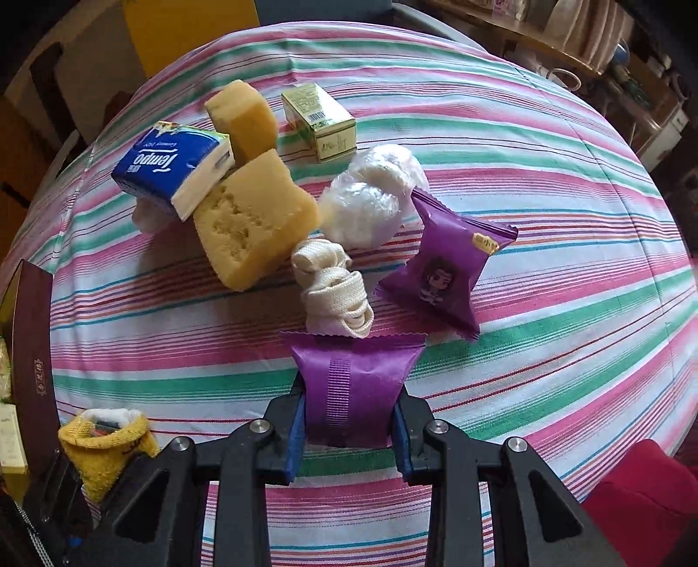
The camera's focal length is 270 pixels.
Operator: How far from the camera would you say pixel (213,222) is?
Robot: Approximately 12.0cm
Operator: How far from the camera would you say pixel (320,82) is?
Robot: Approximately 20.3cm
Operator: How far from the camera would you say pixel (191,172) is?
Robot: Approximately 11.0cm
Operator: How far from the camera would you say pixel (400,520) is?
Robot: Approximately 10.1cm
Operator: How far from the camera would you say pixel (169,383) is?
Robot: Approximately 13.0cm
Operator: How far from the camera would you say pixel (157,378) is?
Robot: Approximately 13.1cm
